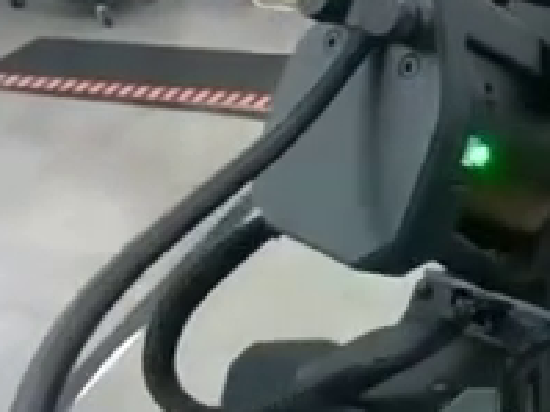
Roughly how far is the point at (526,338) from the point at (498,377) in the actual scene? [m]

0.017 m

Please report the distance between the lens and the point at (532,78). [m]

0.237 m

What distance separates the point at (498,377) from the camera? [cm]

24.0 cm

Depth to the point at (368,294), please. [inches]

87.0 in

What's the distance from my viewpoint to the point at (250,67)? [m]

3.496 m

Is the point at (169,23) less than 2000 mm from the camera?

nope

